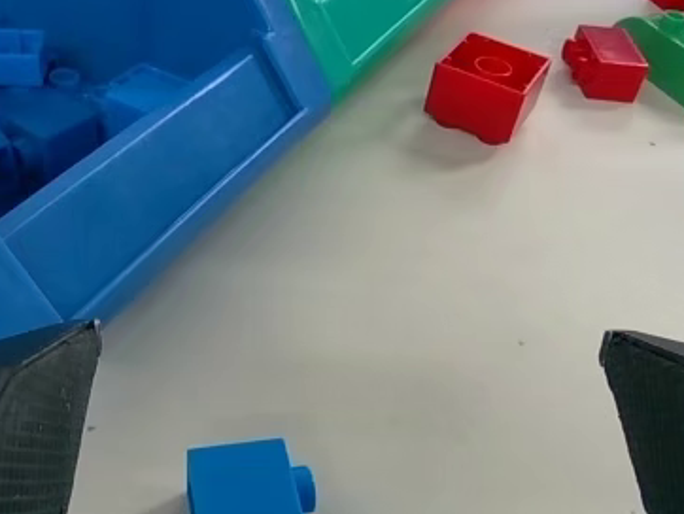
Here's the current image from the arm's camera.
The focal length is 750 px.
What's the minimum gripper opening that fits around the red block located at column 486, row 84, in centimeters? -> ~3.4 centimeters
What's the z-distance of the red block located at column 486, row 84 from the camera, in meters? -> ~0.241 meters
